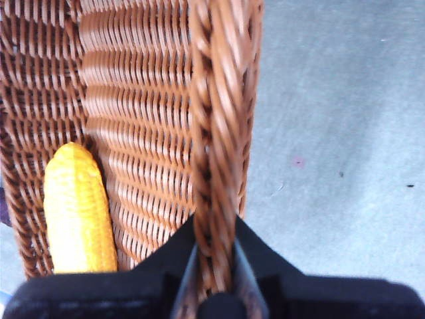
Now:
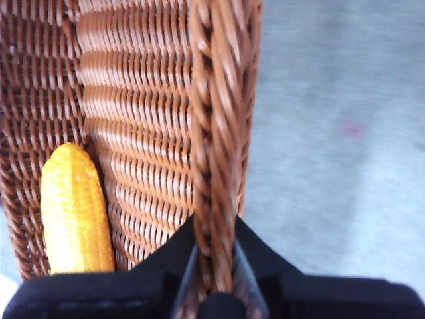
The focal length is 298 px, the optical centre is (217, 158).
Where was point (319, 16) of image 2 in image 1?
[276, 86]
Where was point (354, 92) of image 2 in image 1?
[300, 136]
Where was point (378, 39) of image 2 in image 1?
[313, 104]
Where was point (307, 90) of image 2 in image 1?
[268, 133]
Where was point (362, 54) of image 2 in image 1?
[304, 112]
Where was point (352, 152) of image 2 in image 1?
[299, 177]
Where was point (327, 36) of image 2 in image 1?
[282, 99]
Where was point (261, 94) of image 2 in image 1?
hidden
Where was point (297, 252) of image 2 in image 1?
hidden
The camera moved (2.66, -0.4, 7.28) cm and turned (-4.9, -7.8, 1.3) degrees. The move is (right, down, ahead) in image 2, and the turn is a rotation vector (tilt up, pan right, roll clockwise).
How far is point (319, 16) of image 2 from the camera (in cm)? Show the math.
In image 1: (276, 86)
Lens distortion: small
Without the rotation = (276, 86) rotated by (4.9, 7.8, -1.3) degrees = (320, 53)
Parallax in y = 53 - 16 = 37 px
Pixels from centre = 53 - 158 = -105 px
Depth = (focal length * move down - pixels from centre * move ahead) / parallax = (298 * (-0.4) - (-105) * 7.28) / 37 = (-119.2 - (-764.4)) / 37 = 645.2 / 37 = 17.4 cm
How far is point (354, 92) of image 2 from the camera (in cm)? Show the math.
In image 1: (300, 136)
Lens distortion: small
Without the rotation = (300, 136) rotated by (4.9, 7.8, -1.3) degrees = (346, 106)
Parallax in y = 106 - 92 = 14 px
Pixels from centre = 106 - 158 = -52 px
Depth = (focal length * move down - pixels from centre * move ahead) / parallax = (298 * (-0.4) - (-52) * 7.28) / 14 = (-119.2 - (-378.56)) / 14 = 259.36 / 14 = 18.5 cm
